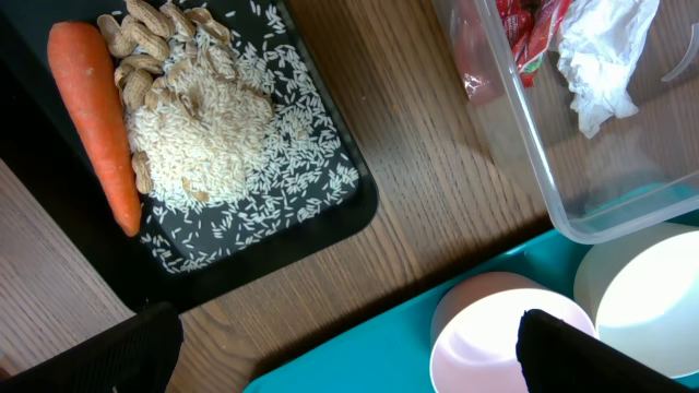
Q1. The black tray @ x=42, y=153 sideways from the fingers: how far?
A: 19.7 cm to the right
B: 19.7 cm to the left
A1. B: 19.7 cm to the left

Q2. The carrot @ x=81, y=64 sideways from the fingers: how far?
A: 15.2 cm to the right
B: 15.2 cm to the left
A2. B: 15.2 cm to the left

Q3. How much does the wrist need to advance for the fingertips to be even with the black tray?
A: 41.4 cm
B: 8.3 cm
C: 24.2 cm
D: 14.2 cm
A3. D: 14.2 cm

